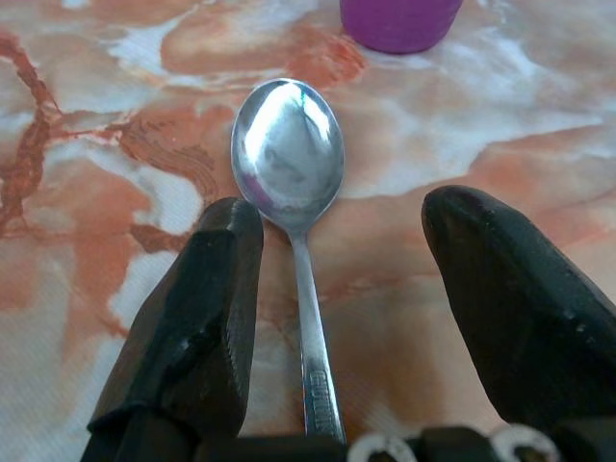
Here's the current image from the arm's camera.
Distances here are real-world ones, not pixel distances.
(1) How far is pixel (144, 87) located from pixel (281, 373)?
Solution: Somewhere around 14.7 cm.
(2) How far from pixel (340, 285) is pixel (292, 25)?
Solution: Roughly 15.4 cm in a straight line.
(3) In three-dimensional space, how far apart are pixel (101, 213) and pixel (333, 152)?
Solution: Looks like 8.7 cm.
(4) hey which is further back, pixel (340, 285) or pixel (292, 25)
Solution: It would be pixel (292, 25).
